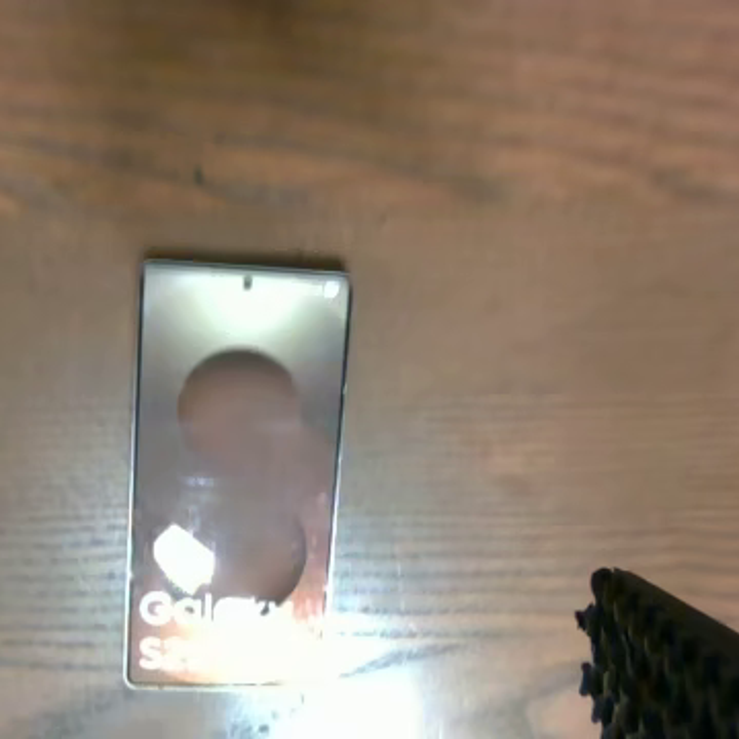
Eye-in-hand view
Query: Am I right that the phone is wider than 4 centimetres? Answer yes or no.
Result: Yes
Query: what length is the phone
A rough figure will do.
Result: 17 centimetres.
